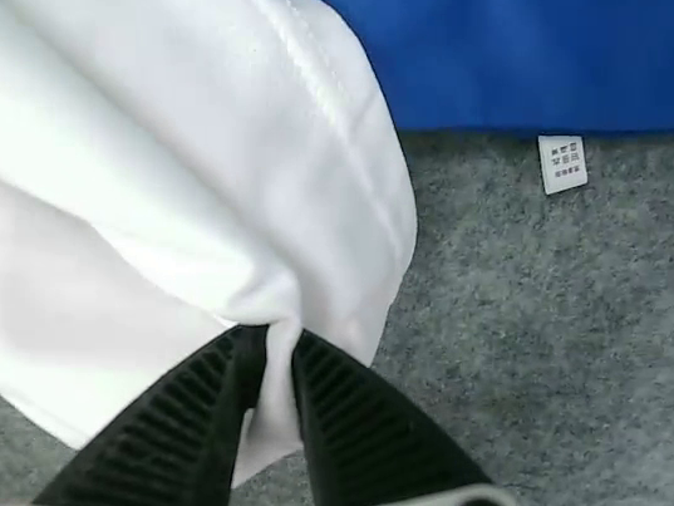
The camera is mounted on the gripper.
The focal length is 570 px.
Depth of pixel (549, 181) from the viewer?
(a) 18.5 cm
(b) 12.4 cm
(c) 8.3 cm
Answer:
(a)
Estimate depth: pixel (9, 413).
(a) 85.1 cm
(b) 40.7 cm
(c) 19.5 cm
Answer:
(c)
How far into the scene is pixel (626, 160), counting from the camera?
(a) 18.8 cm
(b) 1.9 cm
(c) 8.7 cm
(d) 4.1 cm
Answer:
(a)
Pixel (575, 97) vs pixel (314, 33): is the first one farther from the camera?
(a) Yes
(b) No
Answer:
(a)
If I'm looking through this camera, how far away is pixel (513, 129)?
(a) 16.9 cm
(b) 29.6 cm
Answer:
(a)
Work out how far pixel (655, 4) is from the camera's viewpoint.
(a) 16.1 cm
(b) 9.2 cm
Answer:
(a)
